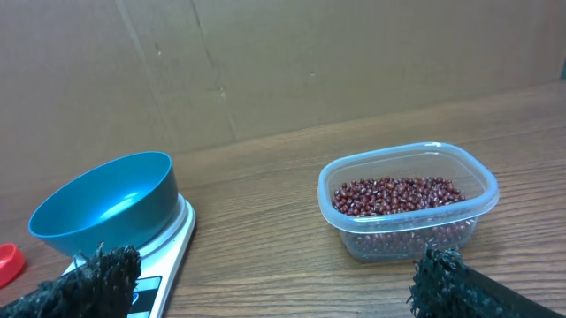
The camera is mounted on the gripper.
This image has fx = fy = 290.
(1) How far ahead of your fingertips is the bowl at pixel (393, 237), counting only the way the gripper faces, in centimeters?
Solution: About 13.4 cm
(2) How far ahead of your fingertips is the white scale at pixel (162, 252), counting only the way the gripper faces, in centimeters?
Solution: About 19.3 cm
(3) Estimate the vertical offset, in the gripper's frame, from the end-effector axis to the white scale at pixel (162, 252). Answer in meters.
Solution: Down: 0.176 m
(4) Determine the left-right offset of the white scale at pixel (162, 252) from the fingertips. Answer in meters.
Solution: Left: 0.144 m
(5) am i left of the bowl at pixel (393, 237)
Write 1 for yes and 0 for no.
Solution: 1
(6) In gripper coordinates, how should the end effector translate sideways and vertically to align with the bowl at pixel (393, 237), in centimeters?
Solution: Right: 10.2 cm, then down: 10.2 cm
